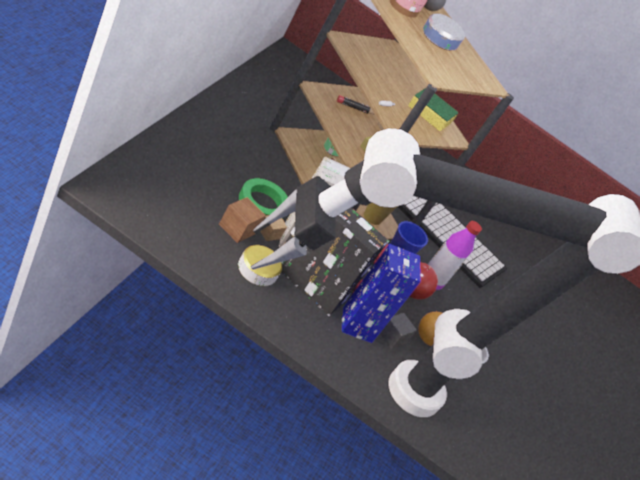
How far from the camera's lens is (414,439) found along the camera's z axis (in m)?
1.65

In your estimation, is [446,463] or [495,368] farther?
[495,368]

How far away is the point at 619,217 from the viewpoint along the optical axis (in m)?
1.38

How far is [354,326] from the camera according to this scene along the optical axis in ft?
5.72

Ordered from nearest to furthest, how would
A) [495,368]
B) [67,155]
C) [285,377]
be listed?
1. [67,155]
2. [495,368]
3. [285,377]

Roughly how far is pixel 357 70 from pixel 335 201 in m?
0.55

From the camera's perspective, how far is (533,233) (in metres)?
2.33

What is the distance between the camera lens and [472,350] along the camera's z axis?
5.130 feet

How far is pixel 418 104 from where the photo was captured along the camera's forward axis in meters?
1.68

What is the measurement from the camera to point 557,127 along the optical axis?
408.7 centimetres

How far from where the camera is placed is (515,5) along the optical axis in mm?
3799

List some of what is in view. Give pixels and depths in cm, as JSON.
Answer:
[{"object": "sponge", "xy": [436, 111], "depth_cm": 184.3}, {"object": "cup", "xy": [409, 237], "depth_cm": 200.1}]

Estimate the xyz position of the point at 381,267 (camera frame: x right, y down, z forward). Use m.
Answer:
(0.119, 0.053, 1.675)

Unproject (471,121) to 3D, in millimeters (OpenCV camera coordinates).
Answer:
(412, -322, 2349)

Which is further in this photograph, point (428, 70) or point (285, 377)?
point (285, 377)

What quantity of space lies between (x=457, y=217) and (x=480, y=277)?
0.724 feet

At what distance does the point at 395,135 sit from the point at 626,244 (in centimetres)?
40.3

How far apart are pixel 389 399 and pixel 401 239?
400mm
